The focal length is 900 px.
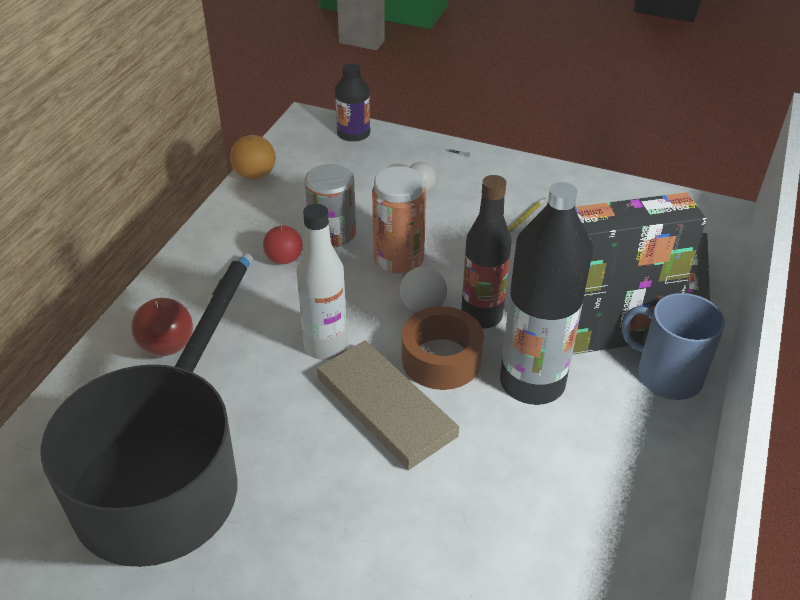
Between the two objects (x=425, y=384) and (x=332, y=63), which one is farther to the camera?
(x=332, y=63)

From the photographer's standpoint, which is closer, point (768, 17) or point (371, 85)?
point (371, 85)

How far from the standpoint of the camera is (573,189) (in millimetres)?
977

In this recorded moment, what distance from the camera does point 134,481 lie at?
106.5 cm

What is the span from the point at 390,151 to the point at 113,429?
0.720 m

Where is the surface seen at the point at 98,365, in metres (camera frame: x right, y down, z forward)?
(-0.406, 0.088, 1.205)

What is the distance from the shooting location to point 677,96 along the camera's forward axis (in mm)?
2986

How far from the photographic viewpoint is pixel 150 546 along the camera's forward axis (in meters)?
0.962

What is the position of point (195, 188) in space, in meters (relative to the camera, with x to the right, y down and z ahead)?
(-0.408, -0.222, 1.785)

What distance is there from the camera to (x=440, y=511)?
1042 millimetres

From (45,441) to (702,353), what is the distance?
77.6 cm

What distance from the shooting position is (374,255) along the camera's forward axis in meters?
1.345

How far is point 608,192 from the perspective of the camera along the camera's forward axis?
149.0 centimetres

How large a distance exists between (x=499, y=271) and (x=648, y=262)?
191mm

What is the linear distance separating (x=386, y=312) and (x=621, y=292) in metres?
0.331

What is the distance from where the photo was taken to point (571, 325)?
107.2 cm

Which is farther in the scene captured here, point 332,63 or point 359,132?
point 332,63

